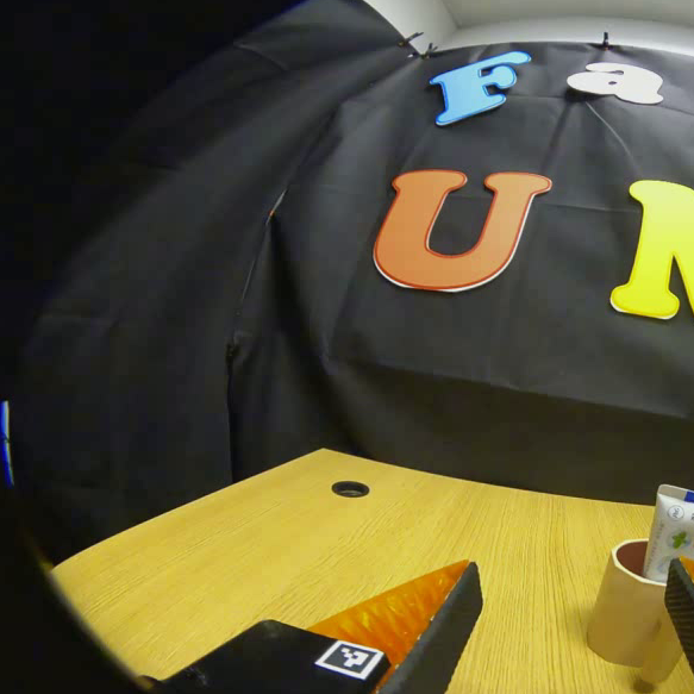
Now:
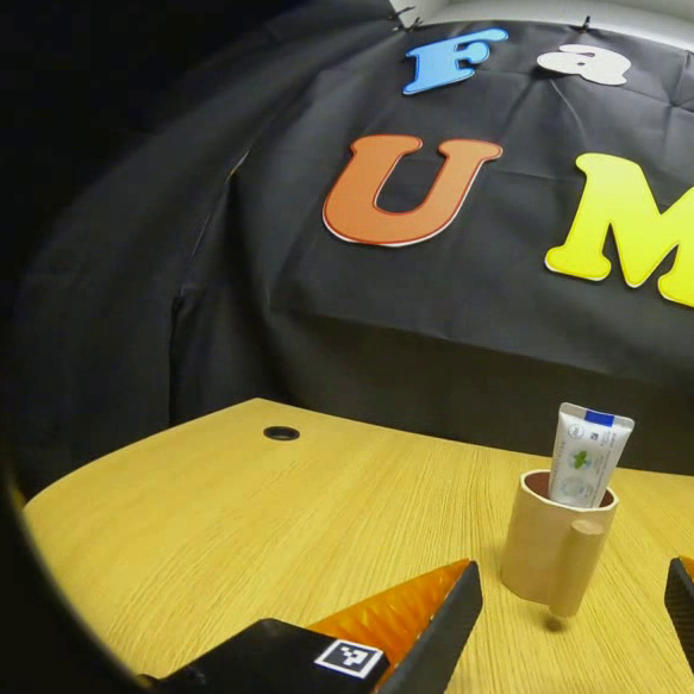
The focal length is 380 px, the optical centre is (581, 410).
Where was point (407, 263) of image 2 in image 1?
[469, 309]
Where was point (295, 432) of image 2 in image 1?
[365, 487]
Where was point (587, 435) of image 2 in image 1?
[687, 516]
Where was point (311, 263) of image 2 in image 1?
[368, 310]
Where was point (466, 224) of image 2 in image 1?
[524, 264]
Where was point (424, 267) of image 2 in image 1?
[486, 312]
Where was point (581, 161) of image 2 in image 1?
[635, 189]
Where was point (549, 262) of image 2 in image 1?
[615, 302]
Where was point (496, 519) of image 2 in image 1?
[579, 580]
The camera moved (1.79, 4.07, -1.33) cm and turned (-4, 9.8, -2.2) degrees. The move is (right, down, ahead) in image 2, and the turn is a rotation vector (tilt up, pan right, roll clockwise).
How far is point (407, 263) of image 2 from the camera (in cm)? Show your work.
Match in image 1: (469, 309)
Lens distortion: too large to triangulate
Depth ≈ 52.3 cm
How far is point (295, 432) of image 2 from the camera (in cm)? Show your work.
Match in image 1: (365, 487)
Lens distortion: too large to triangulate
Depth ≈ 41.2 cm
